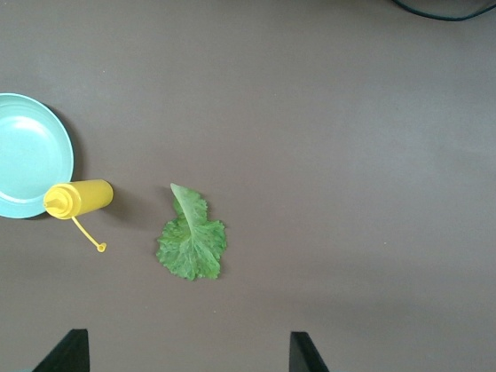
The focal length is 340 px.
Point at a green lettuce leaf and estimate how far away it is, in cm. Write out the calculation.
Location: (192, 241)
Edge pixels: (183, 277), (202, 199)
Size in pixels = sqrt((202 - 183)^2 + (277 - 199)^2) = 80 px
True size: about 14.0 cm
Distance from the camera = focal length * true size / size in pixels = 340 * 14.0 / 80 = 59.5 cm
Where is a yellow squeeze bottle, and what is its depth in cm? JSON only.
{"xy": [69, 200], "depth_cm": 43.3}
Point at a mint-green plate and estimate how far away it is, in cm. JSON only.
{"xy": [11, 148], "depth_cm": 56.5}
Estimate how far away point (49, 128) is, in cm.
55.3
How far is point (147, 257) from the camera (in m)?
0.594
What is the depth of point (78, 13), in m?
0.537
